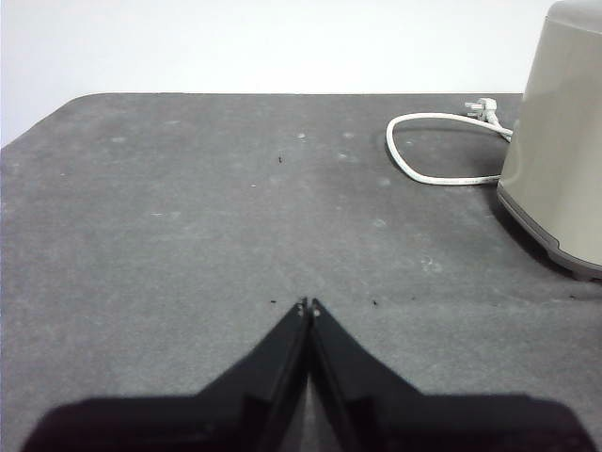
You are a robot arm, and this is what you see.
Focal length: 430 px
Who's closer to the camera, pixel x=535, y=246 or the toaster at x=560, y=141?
the toaster at x=560, y=141
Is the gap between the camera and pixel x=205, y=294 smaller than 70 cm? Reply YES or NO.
YES
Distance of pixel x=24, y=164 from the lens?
49.1 cm
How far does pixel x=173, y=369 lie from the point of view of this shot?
25.6 cm
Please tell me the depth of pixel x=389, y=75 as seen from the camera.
74.5 cm
